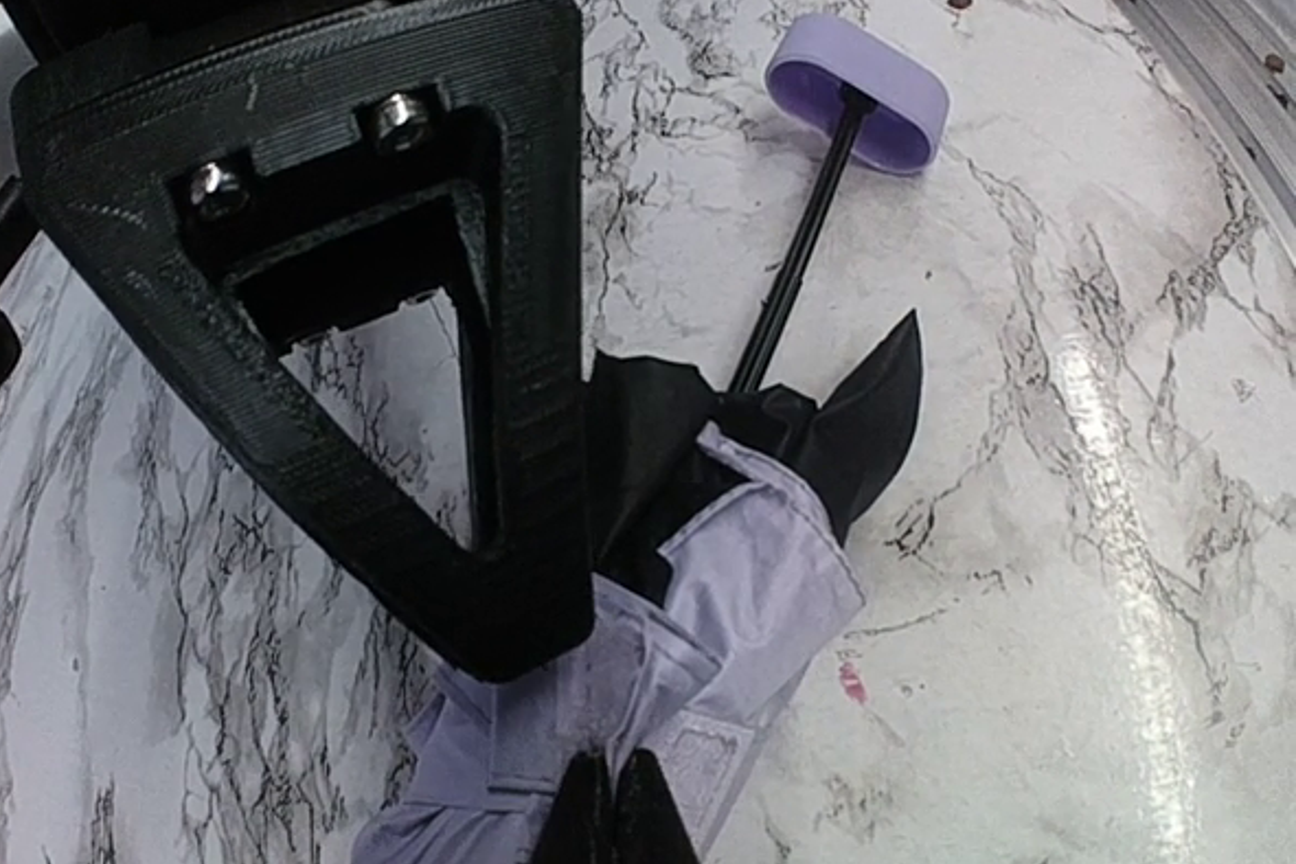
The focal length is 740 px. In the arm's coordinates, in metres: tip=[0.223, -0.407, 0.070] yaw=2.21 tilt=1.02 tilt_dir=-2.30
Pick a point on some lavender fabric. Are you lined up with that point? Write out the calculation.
Lavender fabric: pixel (689, 683)
Where the gripper would land if it went straight down: (707, 789)
Gap right in the picture ≈ 0.009 m (measured in the arm's xy plane; from this camera angle, the point appears left of the landing spot)
Gap up in the picture ≈ 0.014 m
Picture right, in the arm's axes = (cos(yaw), sin(yaw)) = (cos(2.21), sin(2.21)) = (-0.597, 0.803)
Picture up, in the arm's axes = (-sin(yaw), cos(yaw)) = (-0.803, -0.597)
Move = gap right × picture right + gap up × picture up = 0.009 × (-0.597, 0.803) + 0.014 × (-0.803, -0.597) = (-0.017, -0.001) m
New position = tip + move = (0.223, -0.407) + (-0.017, -0.001) = (0.206, -0.408) m
Length of the move = √((-0.017)² + (-0.001)²) = 0.017 m
Lined up (within 0.02 m)? 0.017 < 0.02, so yes
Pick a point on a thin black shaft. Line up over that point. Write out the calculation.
Thin black shaft: pixel (860, 106)
Where the gripper would land if it went straight down: (707, 789)
Gap right in the picture ≈ 0.062 m
Gap up in the picture ≈ 0.161 m
Picture right, in the arm's axes = (cos(yaw), sin(yaw)) = (cos(2.21), sin(2.21)) = (-0.597, 0.803)
Picture up, in the arm's axes = (-sin(yaw), cos(yaw)) = (-0.803, -0.597)
Move = gap right × picture right + gap up × picture up = 0.062 × (-0.597, 0.803) + 0.161 × (-0.803, -0.597) = (-0.166, -0.046) m
New position = tip + move = (0.223, -0.407) + (-0.166, -0.046) = (0.057, -0.453) m
Length of the move = √((-0.166)² + (-0.046)²) = 0.172 m
Already lined up (within 0.02 m)? 0.172 ≥ 0.02, so no
